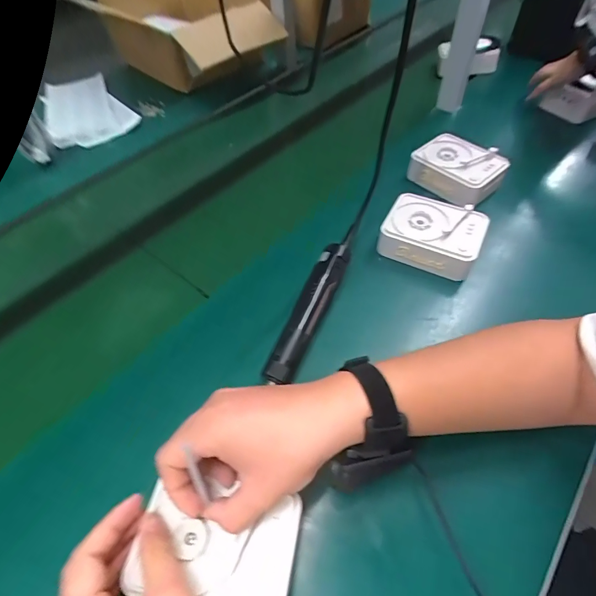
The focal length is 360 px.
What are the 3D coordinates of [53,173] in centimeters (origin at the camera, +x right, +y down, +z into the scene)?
(-49.1, -25.0, 73.2)

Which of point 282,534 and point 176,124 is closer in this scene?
point 282,534

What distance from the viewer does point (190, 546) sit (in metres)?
0.29

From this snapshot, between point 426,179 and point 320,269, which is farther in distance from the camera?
point 426,179

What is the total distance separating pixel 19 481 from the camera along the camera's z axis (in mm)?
403

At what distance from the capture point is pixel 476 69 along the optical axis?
0.84 metres

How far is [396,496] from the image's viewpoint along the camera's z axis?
34.0 centimetres

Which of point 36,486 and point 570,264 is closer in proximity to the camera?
point 36,486

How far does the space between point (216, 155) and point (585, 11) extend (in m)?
0.84

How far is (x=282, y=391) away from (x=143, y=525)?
15.4 centimetres

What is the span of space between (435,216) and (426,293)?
11.0 cm

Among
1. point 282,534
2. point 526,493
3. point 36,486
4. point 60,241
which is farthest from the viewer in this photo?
point 60,241

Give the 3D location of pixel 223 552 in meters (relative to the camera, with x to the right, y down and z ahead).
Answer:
(-0.060, 0.206, 0.295)

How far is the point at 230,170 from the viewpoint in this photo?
72.7 centimetres

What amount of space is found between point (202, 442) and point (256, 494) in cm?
5.5

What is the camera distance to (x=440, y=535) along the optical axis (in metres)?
0.32

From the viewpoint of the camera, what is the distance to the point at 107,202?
0.81 m

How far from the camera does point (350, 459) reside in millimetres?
298

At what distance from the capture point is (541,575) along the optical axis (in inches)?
12.04

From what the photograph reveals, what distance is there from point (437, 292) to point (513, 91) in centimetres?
57.4

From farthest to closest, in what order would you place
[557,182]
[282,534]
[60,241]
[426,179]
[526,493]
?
[60,241] > [557,182] > [426,179] > [526,493] > [282,534]

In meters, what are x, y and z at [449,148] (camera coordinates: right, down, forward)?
(0.243, -0.239, 0.585)

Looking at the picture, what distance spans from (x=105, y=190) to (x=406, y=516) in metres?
0.81
